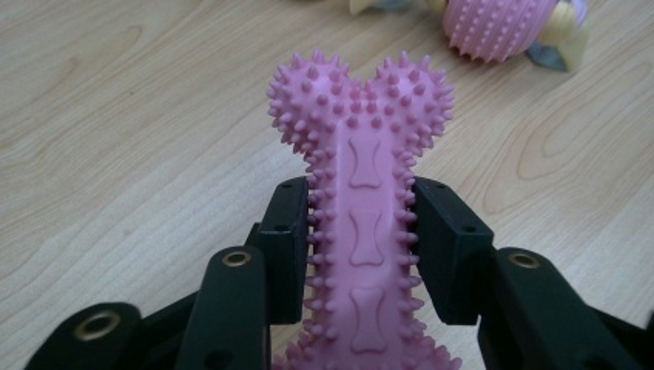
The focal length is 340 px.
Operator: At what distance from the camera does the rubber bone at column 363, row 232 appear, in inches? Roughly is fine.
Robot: 3 in
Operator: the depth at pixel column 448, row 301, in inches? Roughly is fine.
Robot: 3 in
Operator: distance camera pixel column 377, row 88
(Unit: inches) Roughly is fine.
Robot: 3 in
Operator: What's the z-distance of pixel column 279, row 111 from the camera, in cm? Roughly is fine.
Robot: 9 cm
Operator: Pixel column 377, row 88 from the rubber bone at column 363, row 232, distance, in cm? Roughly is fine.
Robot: 4 cm
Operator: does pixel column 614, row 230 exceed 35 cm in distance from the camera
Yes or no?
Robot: no
